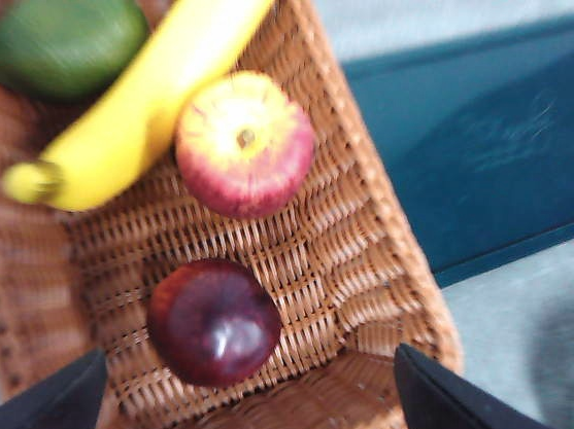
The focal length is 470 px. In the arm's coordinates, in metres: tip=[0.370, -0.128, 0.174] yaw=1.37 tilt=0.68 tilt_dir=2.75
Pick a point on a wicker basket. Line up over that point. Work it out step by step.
Wicker basket: pixel (368, 237)
Where the gripper would land: (227, 373)
Offset right in the image: about 0.075 m
Offset up in the image: about 0.069 m
Image right, in the arm's axes = (cos(yaw), sin(yaw)) = (cos(1.37), sin(1.37)) = (0.199, 0.980)
Image up, in the arm's axes = (-sin(yaw), cos(yaw)) = (-0.980, 0.199)
Move = offset right * image right + offset up * image up = 0.075 * (0.199, 0.980) + 0.069 * (-0.980, 0.199) = (-0.053, 0.087) m
New position = tip + move = (0.370, -0.128) + (-0.053, 0.087) = (0.317, -0.041) m
Distance to move = sqrt((-0.053)^2 + 0.087^2) = 0.102 m
Lined up before moving (within 0.02 m)? 0.102 >= 0.02, so no
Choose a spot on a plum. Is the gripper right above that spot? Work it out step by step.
Plum: pixel (214, 322)
Where the gripper would land: (227, 373)
Offset right in the image: about -0.006 m
Offset up in the image: about 0.021 m
Image right, in the arm's axes = (cos(yaw), sin(yaw)) = (cos(1.37), sin(1.37)) = (0.199, 0.980)
Image up, in the arm's axes = (-sin(yaw), cos(yaw)) = (-0.980, 0.199)
Move = offset right * image right + offset up * image up = -0.006 * (0.199, 0.980) + 0.021 * (-0.980, 0.199) = (-0.022, -0.002) m
New position = tip + move = (0.370, -0.128) + (-0.022, -0.002) = (0.348, -0.130) m
Distance to move = sqrt((-0.022)^2 + (-0.002)^2) = 0.022 m
Lined up (within 0.02 m)? 0.022 >= 0.02, so no
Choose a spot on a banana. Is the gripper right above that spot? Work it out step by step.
Banana: pixel (136, 108)
Where the gripper would land: (227, 373)
Offset right in the image: about -0.046 m
Offset up in the image: about 0.127 m
Image right, in the arm's axes = (cos(yaw), sin(yaw)) = (cos(1.37), sin(1.37)) = (0.199, 0.980)
Image up, in the arm's axes = (-sin(yaw), cos(yaw)) = (-0.980, 0.199)
Move = offset right * image right + offset up * image up = -0.046 * (0.199, 0.980) + 0.127 * (-0.980, 0.199) = (-0.134, -0.020) m
New position = tip + move = (0.370, -0.128) + (-0.134, -0.020) = (0.236, -0.148) m
Distance to move = sqrt((-0.134)^2 + (-0.020)^2) = 0.135 m
Lined up (within 0.02 m)? 0.135 >= 0.02, so no
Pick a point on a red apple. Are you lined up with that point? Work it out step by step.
Red apple: pixel (244, 144)
Where the gripper would land: (227, 373)
Offset right in the image: about 0.006 m
Offset up in the image: about 0.104 m
Image right, in the arm's axes = (cos(yaw), sin(yaw)) = (cos(1.37), sin(1.37)) = (0.199, 0.980)
Image up, in the arm's axes = (-sin(yaw), cos(yaw)) = (-0.980, 0.199)
Move = offset right * image right + offset up * image up = 0.006 * (0.199, 0.980) + 0.104 * (-0.980, 0.199) = (-0.101, 0.027) m
New position = tip + move = (0.370, -0.128) + (-0.101, 0.027) = (0.269, -0.101) m
Distance to move = sqrt((-0.101)^2 + 0.027^2) = 0.105 m
Lined up (within 0.02 m)? 0.105 >= 0.02, so no
